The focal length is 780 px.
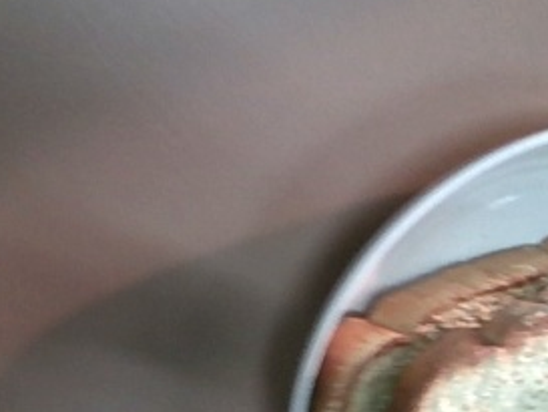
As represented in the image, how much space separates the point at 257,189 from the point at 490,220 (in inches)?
3.37

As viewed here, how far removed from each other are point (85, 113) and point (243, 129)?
0.05 metres

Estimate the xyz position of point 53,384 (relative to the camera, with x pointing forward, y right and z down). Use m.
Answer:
(0.252, -0.074, 0.060)

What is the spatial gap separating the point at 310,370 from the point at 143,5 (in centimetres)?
12.5

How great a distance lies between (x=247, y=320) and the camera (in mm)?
269

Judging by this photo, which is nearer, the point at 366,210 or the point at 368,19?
the point at 368,19

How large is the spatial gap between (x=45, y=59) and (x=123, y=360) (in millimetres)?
103

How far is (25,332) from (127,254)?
1.64 inches

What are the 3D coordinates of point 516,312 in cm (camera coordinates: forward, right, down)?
(25.0, 7.6, 3.4)

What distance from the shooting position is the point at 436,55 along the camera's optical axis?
0.852 ft

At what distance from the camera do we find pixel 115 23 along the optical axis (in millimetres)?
223

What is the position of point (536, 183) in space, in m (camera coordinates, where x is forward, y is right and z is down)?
(0.279, 0.090, -0.007)

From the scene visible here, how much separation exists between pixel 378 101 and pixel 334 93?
0.02 meters

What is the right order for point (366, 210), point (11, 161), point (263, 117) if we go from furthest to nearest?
point (366, 210) > point (263, 117) > point (11, 161)

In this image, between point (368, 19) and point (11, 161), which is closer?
point (11, 161)

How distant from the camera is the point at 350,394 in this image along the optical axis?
251 millimetres

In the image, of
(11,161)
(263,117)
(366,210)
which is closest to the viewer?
(11,161)

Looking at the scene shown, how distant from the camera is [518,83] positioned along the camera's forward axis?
0.897 ft

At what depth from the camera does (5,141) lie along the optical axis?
223 mm

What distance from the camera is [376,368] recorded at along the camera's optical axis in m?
0.25

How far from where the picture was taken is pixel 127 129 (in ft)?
0.77

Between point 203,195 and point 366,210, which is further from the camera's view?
point 366,210

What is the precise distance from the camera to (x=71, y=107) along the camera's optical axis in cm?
22.6
